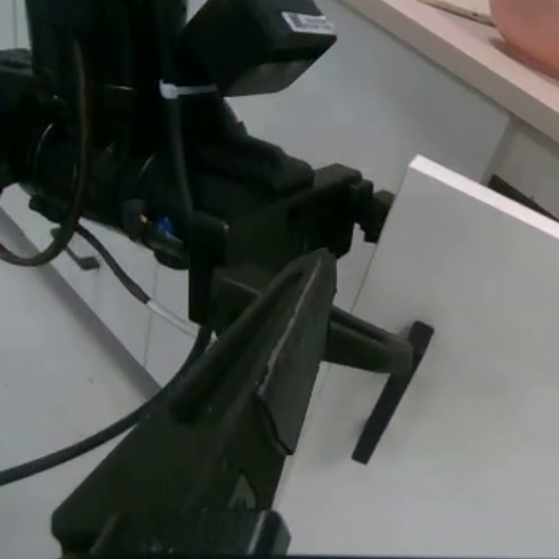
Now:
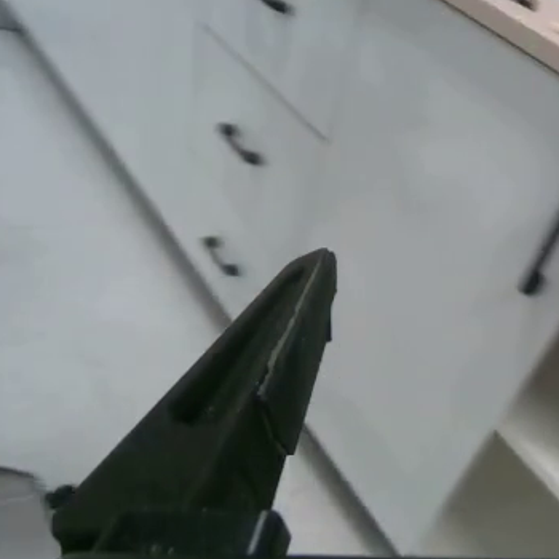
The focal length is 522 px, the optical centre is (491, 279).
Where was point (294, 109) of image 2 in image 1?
hidden
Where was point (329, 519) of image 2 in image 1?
hidden
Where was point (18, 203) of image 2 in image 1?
out of view
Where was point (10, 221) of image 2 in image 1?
out of view
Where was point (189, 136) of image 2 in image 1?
hidden
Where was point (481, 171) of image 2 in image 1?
[337, 145]
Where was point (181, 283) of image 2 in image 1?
[36, 279]
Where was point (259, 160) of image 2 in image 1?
hidden
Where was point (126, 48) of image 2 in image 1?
out of view
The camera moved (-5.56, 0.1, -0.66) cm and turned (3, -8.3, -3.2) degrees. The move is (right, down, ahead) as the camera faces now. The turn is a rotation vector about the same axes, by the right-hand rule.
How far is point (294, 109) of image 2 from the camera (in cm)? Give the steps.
In image 1: hidden, so can't triangulate
Estimated depth ≈ 71.0 cm
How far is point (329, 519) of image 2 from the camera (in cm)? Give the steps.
In image 1: hidden, so can't triangulate
Estimated depth ≈ 84.3 cm
